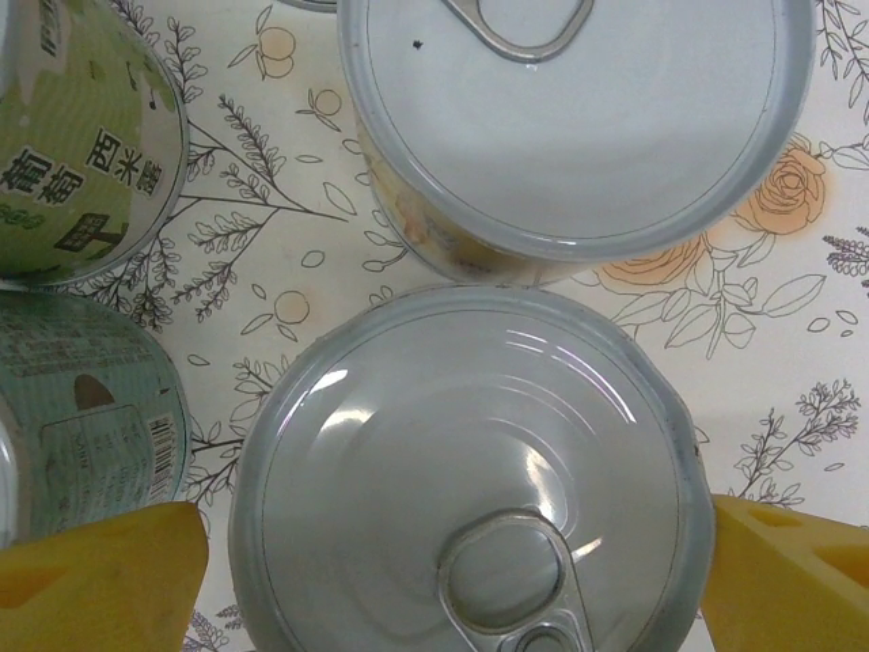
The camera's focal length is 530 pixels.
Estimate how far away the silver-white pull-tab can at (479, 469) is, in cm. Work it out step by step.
Physical size: about 7.2 cm
Opposite edges: (239, 469), (704, 469)
Apparent size = 704 - 239 = 465 px
Distance = focal length * physical size / apparent size = 530 * 7.2 / 465 = 8.2 cm
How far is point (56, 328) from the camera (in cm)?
10.4
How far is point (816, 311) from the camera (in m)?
0.147
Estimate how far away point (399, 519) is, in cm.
8.0
